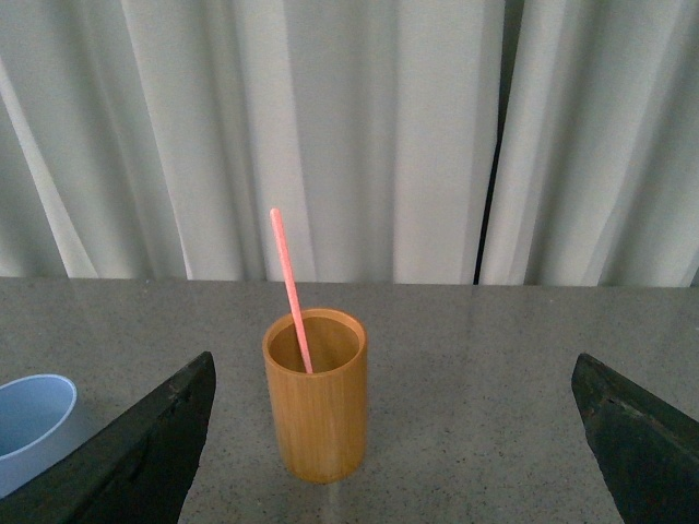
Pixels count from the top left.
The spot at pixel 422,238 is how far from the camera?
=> The depth of the spot at pixel 422,238 is 61.0 centimeters.
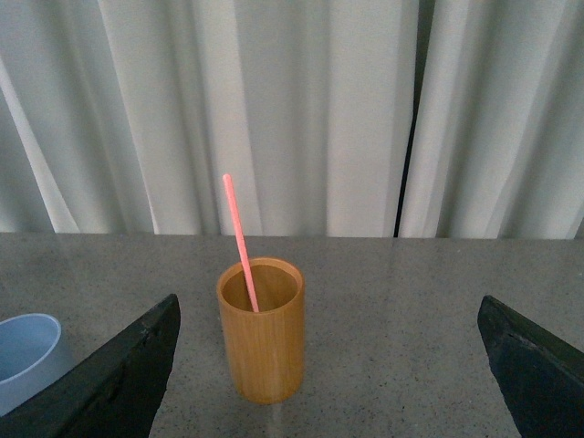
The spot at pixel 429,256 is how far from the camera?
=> The depth of the spot at pixel 429,256 is 58.9 centimeters.
